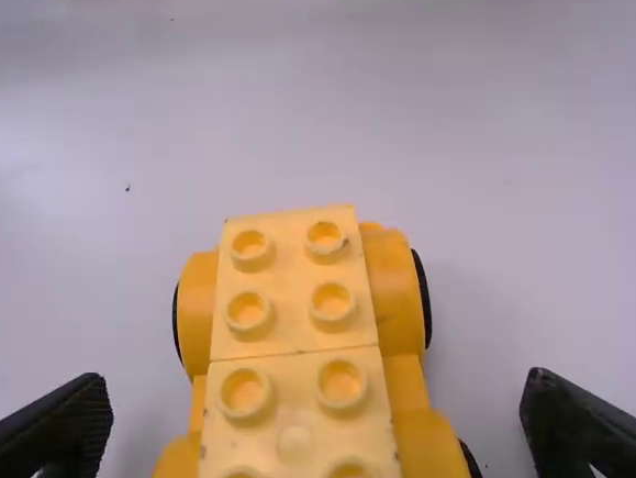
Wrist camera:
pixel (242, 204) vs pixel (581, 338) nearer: pixel (581, 338)
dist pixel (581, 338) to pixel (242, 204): 11.6 cm
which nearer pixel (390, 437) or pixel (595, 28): pixel (390, 437)
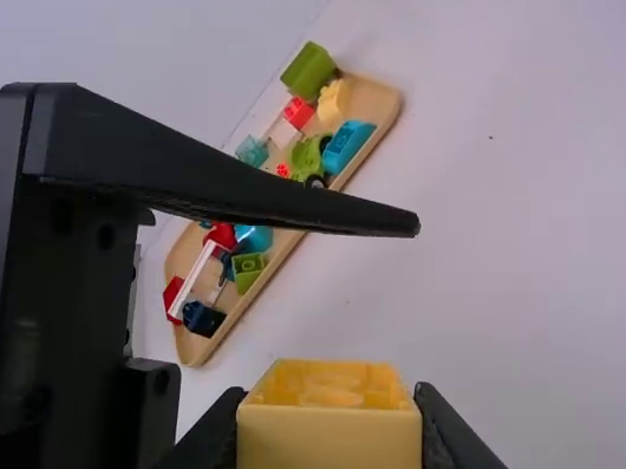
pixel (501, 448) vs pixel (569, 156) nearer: pixel (501, 448)
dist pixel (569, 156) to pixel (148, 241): 74.3 cm
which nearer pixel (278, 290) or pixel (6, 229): pixel (6, 229)
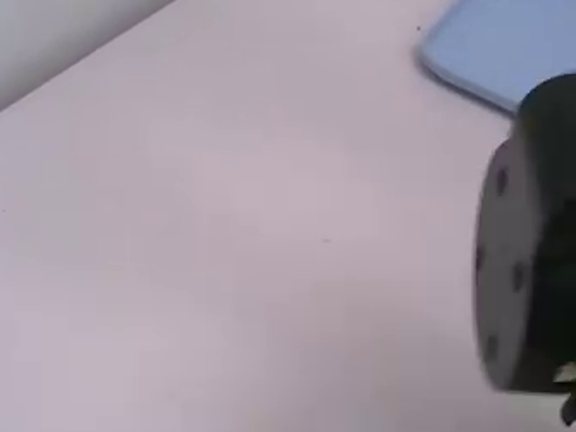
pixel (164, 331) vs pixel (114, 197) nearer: pixel (164, 331)
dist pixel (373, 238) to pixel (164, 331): 13.2 cm
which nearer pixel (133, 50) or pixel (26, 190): pixel (26, 190)
